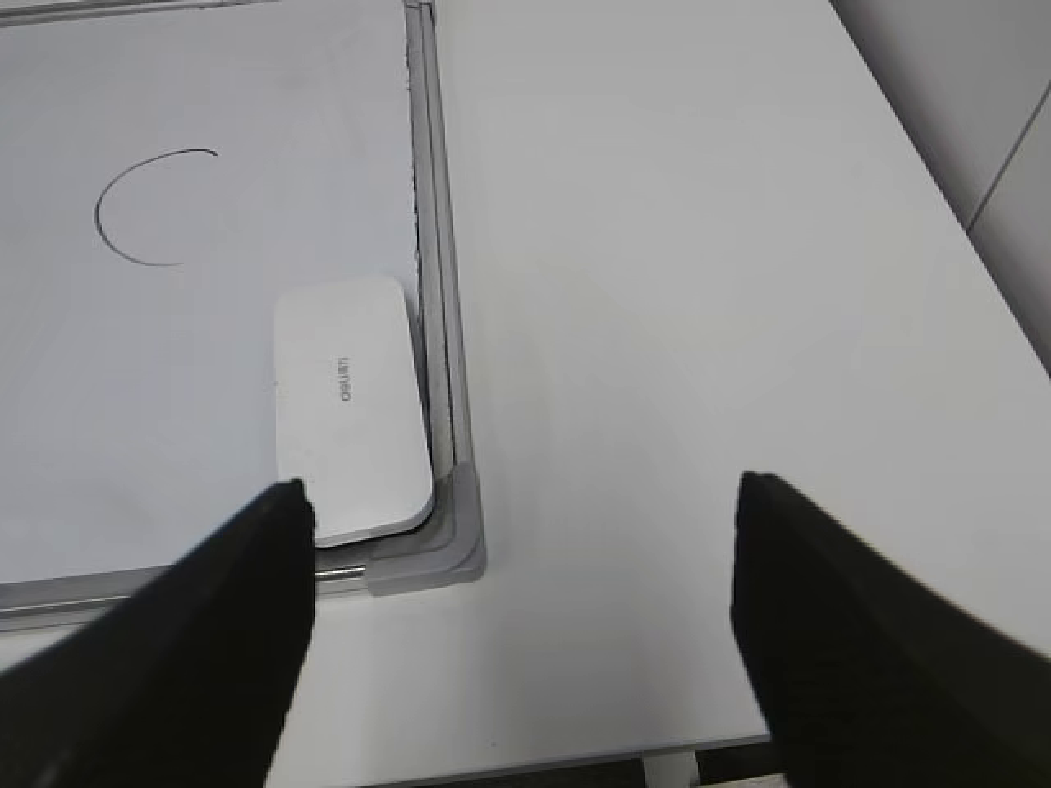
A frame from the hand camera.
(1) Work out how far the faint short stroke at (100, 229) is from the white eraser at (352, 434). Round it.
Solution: 21 cm
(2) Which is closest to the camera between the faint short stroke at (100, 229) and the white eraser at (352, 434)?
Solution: The white eraser
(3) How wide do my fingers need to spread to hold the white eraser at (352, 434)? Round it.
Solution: 6 cm
